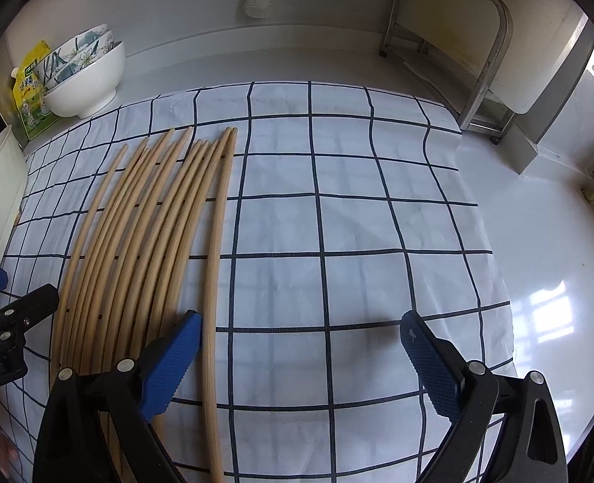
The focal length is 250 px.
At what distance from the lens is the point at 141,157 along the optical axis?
0.162 m

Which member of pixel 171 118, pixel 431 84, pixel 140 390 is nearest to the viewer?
pixel 140 390

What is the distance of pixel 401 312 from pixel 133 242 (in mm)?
157

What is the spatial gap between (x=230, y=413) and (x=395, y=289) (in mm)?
105

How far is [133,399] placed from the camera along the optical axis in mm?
48

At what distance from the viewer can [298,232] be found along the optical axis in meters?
0.137

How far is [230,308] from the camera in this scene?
117 millimetres

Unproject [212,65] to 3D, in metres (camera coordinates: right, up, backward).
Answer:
(-0.114, 0.237, -0.256)

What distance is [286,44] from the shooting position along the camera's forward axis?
0.920 ft

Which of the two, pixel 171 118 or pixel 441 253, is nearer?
pixel 441 253

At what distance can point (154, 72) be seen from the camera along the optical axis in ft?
0.862

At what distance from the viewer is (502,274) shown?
12.9 centimetres

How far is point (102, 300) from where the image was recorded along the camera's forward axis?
11.1 cm

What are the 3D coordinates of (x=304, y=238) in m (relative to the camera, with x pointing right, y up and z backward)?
(0.004, 0.002, -0.136)

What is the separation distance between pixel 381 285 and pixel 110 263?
0.527ft

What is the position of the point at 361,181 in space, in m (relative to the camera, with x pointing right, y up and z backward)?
(0.042, 0.040, -0.157)

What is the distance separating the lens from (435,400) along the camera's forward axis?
66 mm

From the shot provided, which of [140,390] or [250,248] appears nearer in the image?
[140,390]

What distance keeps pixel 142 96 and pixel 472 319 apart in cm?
39.3

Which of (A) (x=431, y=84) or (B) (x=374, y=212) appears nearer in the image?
(B) (x=374, y=212)

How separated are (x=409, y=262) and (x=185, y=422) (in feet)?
0.485

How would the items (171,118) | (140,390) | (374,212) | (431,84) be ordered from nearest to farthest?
(140,390) → (374,212) → (171,118) → (431,84)

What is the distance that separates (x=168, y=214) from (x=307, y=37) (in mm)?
331
